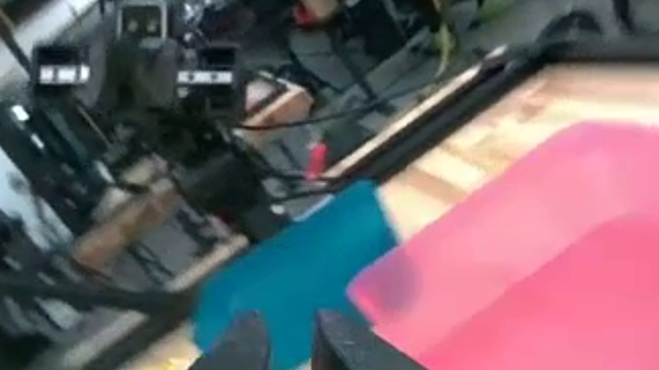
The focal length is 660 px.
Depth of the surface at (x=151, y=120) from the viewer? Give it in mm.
572
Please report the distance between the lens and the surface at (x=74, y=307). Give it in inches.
30.2
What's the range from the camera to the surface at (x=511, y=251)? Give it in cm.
45.1
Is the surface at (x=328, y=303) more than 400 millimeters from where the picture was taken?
Yes
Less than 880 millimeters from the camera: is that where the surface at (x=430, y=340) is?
Yes
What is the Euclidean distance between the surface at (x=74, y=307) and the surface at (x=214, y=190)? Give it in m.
0.240
